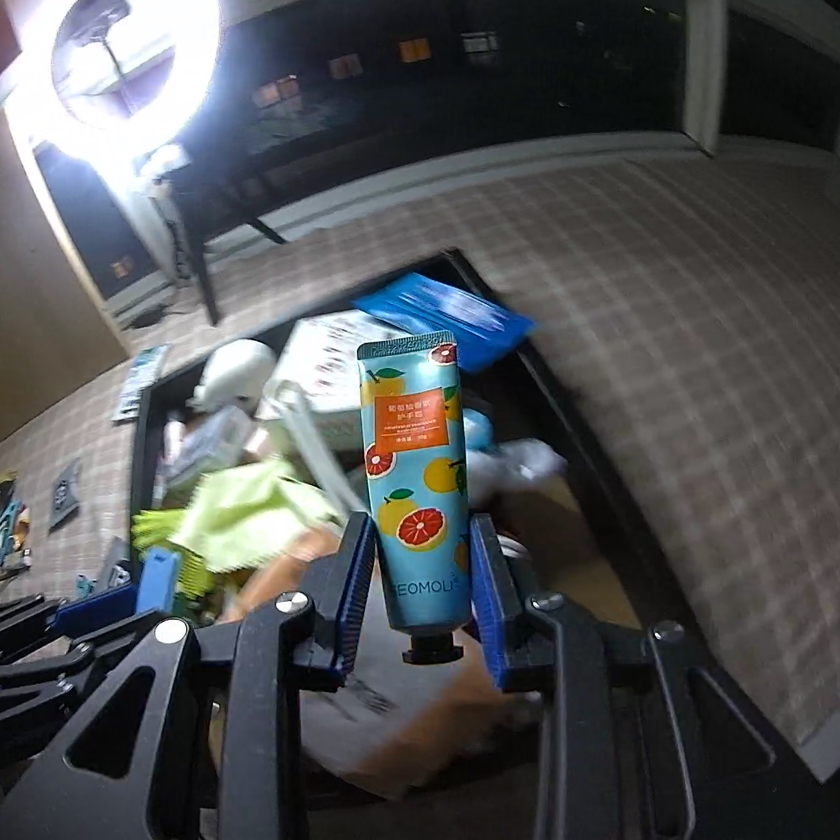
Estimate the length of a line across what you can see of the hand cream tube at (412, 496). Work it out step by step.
True size ≈ 3.0 cm
Endpoints: (367, 500), (468, 493)
Size in pixels = √((468 - 367)² + (500 - 493)²) = 101 px
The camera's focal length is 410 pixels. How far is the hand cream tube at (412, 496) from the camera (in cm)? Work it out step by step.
Distance from the camera = focal length · true size / size in pixels = 410 · 3.0 / 101 = 12.2 cm
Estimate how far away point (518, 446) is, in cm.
20.7
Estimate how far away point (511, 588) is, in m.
0.086
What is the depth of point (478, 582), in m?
0.099
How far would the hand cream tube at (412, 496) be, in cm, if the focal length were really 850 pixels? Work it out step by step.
Distance from the camera = focal length · true size / size in pixels = 850 · 3.0 / 101 = 25.2 cm
